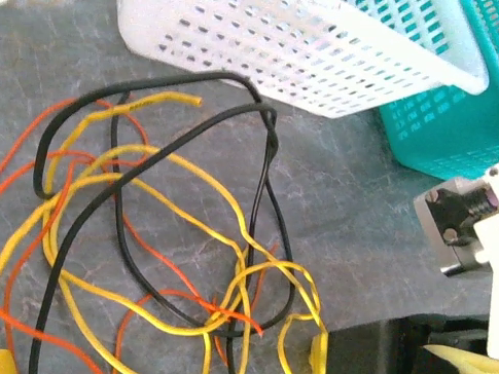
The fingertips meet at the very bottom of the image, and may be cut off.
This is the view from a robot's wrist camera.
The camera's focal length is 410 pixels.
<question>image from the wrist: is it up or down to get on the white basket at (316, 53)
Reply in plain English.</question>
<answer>I'd say up.</answer>
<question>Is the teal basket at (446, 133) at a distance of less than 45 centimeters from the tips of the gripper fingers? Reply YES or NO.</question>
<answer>YES.</answer>
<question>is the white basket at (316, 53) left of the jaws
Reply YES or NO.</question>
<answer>NO.</answer>
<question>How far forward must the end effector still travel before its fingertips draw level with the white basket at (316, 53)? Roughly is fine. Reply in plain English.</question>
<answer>Roughly 18 centimeters ahead of the tips.</answer>
